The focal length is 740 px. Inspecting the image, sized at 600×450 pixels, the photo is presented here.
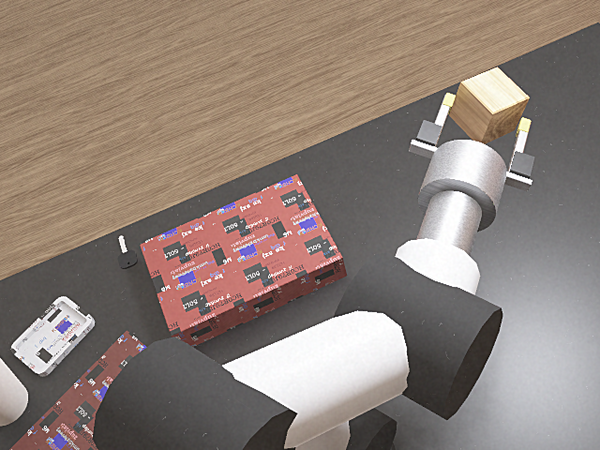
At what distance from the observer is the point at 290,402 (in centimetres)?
51.0

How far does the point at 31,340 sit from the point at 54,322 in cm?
4.0

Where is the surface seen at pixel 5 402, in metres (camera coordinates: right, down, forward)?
(-0.374, 0.226, 0.946)

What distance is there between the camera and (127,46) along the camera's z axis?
2.723m

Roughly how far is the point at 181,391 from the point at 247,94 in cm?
205.8

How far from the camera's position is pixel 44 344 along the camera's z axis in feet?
3.418

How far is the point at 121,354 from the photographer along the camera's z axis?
99.9 cm

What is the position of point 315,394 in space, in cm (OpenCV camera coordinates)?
(1.1, 11.9, 51.8)

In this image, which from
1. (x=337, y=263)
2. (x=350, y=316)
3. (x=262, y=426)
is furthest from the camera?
(x=337, y=263)

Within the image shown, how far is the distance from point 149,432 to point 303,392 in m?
0.107

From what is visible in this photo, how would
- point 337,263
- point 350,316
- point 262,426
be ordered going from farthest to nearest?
point 337,263 → point 350,316 → point 262,426

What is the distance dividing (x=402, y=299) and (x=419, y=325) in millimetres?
26

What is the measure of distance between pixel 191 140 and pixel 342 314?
6.210 ft

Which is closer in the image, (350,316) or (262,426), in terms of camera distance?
(262,426)

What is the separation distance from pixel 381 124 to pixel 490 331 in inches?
25.06

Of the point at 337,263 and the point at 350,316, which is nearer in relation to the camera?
the point at 350,316

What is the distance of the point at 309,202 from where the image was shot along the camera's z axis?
3.408 feet

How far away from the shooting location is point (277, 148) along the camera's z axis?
2311 millimetres

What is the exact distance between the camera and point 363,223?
1063 mm

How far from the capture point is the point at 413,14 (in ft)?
8.359

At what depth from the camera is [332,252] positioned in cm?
98.5

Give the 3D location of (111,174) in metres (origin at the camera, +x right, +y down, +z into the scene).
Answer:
(-0.604, -0.161, 2.375)
